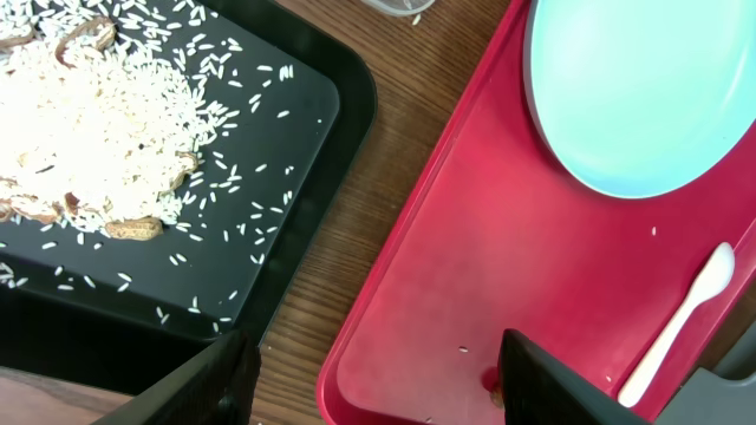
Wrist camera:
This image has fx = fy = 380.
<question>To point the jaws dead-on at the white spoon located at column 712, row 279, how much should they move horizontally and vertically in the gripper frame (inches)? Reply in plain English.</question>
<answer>The in-plane displacement from the gripper axis to the white spoon located at column 712, row 279 amounts to 10.7 inches to the right and 4.3 inches down.</answer>
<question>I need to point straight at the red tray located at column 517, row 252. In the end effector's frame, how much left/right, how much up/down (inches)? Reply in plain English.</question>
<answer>The in-plane displacement from the gripper axis to the red tray located at column 517, row 252 amounts to 3.7 inches to the right and 2.6 inches down.</answer>
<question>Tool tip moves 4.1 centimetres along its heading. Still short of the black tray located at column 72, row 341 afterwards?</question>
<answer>Yes.</answer>
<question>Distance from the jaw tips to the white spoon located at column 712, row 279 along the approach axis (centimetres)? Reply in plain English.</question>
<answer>The approach depth from the fingertips to the white spoon located at column 712, row 279 is about 18.2 centimetres.</answer>
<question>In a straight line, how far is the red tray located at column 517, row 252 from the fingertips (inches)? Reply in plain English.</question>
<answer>The distance separating the red tray located at column 517, row 252 from the fingertips is 7.4 inches.</answer>
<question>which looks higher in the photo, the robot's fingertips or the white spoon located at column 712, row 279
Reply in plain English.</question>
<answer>In the photo, the white spoon located at column 712, row 279 appears higher than the robot's fingertips.</answer>
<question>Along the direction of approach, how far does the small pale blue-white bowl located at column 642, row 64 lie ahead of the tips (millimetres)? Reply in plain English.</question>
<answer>To be level with the small pale blue-white bowl located at column 642, row 64, the gripper must still advance 187 millimetres.</answer>
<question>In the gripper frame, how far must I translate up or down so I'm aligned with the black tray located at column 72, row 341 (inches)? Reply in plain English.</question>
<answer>The up/down offset of the black tray located at column 72, row 341 from the tool axis, in the gripper's frame, is 2.5 inches down.</answer>
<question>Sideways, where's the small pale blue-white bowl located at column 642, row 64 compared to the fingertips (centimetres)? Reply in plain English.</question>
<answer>The lateral move that lines the hand up with the small pale blue-white bowl located at column 642, row 64 is 16.7 centimetres to the right.</answer>
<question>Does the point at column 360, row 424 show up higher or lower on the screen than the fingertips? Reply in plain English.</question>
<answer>In the 2D image, the point at column 360, row 424 appears lower than the fingertips.</answer>
